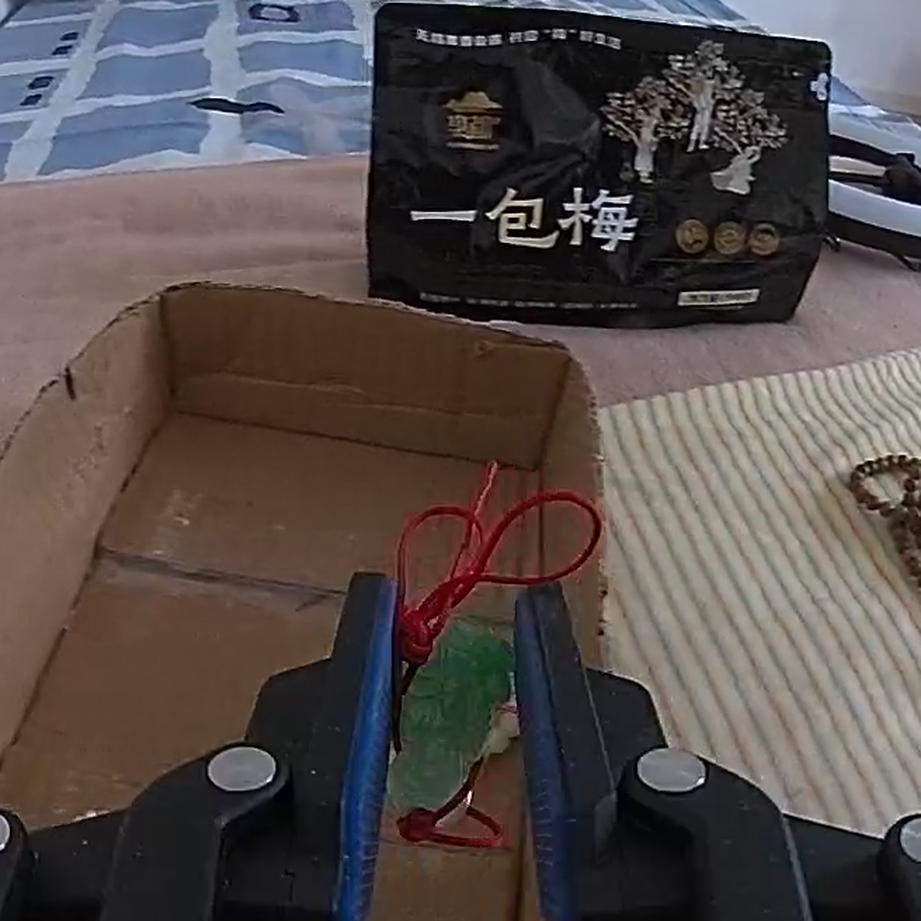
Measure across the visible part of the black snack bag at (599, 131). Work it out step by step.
Physical span ≈ 15.1 cm
Endpoints: (591, 322), (605, 17)
Apparent span = sqrt((605 - 591)^2 + (322 - 17)^2) = 305 px
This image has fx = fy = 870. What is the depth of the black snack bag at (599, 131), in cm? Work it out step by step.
Distance from the camera = focal length * physical span / apparent span = 870 * 15.1 / 305 = 43.1 cm
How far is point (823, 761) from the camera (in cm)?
24.6
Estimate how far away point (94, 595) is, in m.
0.270
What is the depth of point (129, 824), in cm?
6.9
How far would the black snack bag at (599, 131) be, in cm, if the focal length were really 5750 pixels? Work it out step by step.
Distance from the camera = focal length * physical span / apparent span = 5750 * 15.1 / 305 = 284.7 cm
